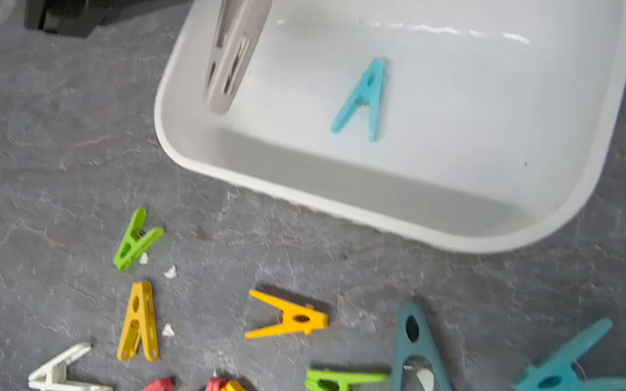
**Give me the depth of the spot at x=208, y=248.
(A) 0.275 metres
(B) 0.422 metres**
A

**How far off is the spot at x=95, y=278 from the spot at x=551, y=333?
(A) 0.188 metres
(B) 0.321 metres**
B

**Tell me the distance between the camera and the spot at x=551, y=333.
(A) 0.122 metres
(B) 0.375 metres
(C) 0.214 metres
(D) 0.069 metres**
C

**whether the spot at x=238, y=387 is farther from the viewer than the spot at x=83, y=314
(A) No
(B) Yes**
A

